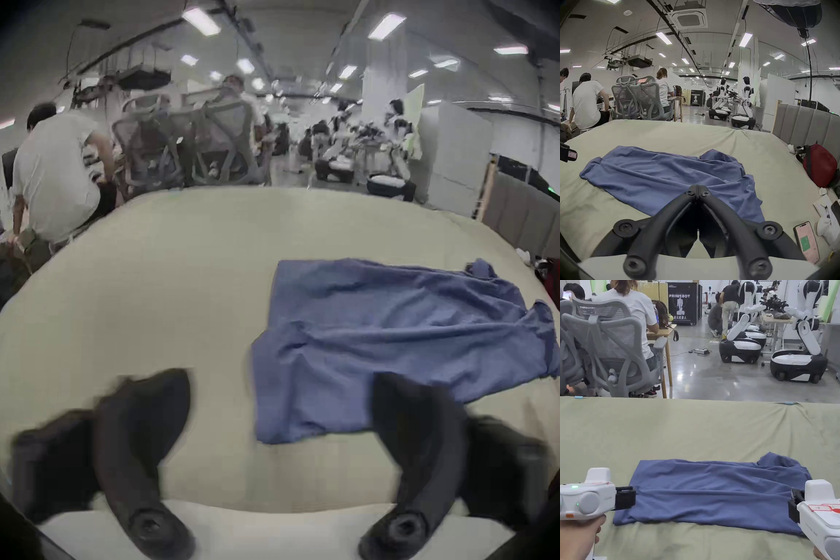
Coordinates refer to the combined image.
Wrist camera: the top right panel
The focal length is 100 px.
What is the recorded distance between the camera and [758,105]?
298.8 cm

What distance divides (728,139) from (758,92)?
3486 millimetres

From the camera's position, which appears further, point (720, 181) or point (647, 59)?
point (647, 59)

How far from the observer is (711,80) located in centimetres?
673.2

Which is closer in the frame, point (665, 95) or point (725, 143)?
point (725, 143)

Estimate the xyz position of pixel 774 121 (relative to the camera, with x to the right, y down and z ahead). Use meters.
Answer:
(0.811, -0.198, 0.933)

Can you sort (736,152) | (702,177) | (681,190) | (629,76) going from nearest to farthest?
1. (681,190)
2. (702,177)
3. (736,152)
4. (629,76)

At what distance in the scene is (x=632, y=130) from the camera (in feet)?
2.481

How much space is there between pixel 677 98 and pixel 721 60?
701.7cm

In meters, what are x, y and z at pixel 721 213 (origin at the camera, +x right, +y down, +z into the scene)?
(0.016, 0.054, 0.064)

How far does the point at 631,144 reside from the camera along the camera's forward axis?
1.727 feet

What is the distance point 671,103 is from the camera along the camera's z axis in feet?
5.457

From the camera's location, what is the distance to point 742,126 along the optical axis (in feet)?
9.184

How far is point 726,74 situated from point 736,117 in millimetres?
5748

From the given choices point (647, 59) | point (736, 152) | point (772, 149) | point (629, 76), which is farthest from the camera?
point (647, 59)

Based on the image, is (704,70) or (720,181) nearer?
(720,181)

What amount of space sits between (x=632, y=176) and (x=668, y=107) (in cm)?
156.5

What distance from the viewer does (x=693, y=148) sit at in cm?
54.9

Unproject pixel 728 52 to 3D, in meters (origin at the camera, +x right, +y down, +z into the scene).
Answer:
(1.855, -5.695, 4.984)

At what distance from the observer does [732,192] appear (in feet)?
0.856

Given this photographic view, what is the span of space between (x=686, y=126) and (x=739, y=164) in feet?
2.145

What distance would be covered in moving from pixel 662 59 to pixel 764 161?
867.5 centimetres

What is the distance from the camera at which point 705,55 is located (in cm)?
598.1
